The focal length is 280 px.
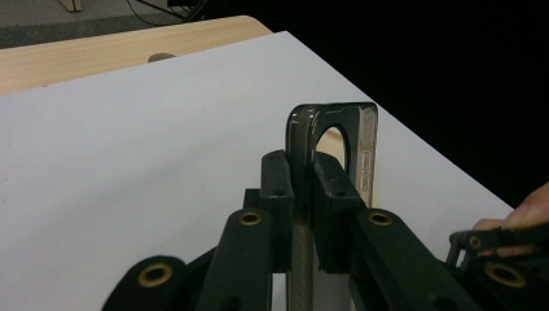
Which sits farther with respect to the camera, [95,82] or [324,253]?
[95,82]

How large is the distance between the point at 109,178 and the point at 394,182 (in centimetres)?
32.9

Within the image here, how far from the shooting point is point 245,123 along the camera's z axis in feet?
1.146

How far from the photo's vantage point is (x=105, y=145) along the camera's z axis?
0.269 m

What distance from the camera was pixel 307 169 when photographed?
0.100 m

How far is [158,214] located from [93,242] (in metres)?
0.051

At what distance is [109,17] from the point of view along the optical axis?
1443mm

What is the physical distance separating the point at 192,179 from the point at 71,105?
0.481ft

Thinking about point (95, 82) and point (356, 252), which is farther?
point (95, 82)

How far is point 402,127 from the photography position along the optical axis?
45.2 centimetres

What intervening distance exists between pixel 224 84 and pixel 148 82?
0.095 metres

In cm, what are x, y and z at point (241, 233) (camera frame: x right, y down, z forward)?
(-0.8, 1.8, 6.5)

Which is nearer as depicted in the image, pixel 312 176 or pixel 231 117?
pixel 312 176

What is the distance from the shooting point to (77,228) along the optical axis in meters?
0.218

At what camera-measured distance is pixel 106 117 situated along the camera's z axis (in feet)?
0.953

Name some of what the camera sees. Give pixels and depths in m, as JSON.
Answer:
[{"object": "thin case", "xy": [299, 136], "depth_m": 0.100}]

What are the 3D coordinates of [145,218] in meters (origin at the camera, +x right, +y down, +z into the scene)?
(-0.110, 0.054, 0.240)

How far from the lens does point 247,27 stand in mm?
535
